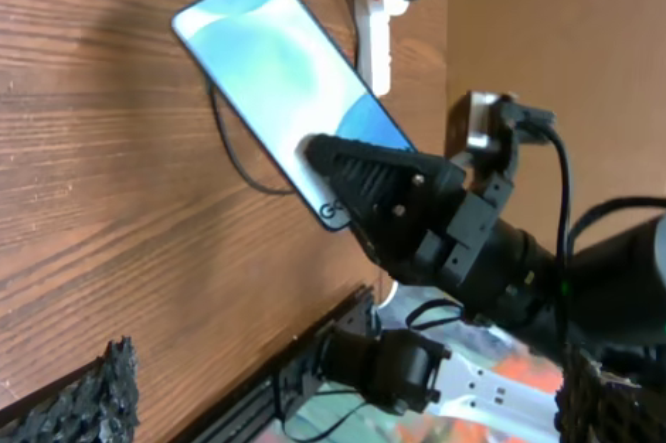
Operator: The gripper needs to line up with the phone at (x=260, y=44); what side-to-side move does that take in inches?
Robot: Left: 2.2in.
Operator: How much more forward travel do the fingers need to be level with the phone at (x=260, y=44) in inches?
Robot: ~8.5in.
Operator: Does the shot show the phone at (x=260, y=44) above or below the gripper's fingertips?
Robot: Above.
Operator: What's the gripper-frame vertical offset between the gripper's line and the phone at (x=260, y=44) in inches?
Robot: Up: 1.7in.
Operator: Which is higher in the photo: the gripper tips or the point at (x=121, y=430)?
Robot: The gripper tips.
